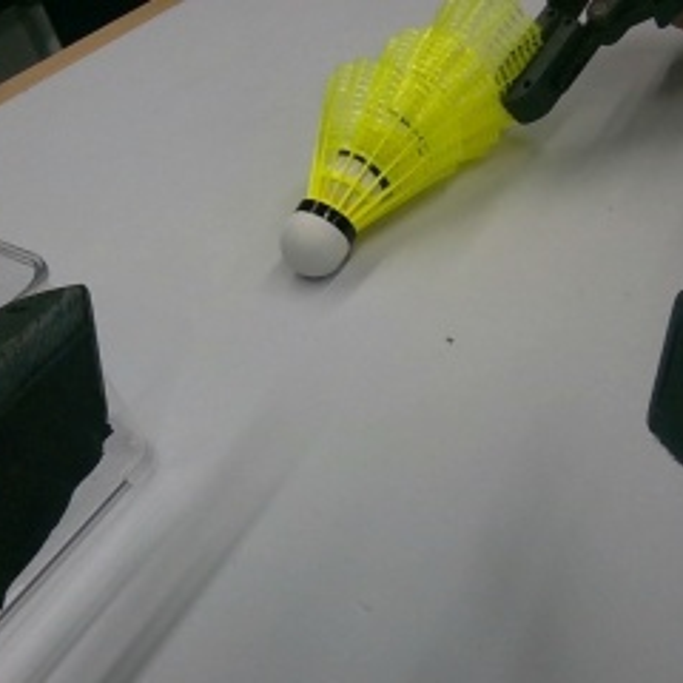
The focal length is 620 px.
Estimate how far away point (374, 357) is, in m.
0.216
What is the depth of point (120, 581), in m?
0.172
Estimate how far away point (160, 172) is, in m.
0.331
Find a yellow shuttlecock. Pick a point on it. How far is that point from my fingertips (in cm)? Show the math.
Where the fingertips would meet: at (388, 352), depth: about 11.2 cm
Yellow shuttlecock: at (414, 118), depth: about 24.3 cm
Ahead = object depth - fingertip depth = 24.3 - 11.2 = 13.1 cm
Right of the fingertips: about 2.2 cm
Down from the fingertips: about -9.0 cm
Total distance = sqrt(ahead^2 + right^2 + down^2) = sqrt(13.1^2 + 2.2^2 + (-9.0)^2) = 16.0 cm
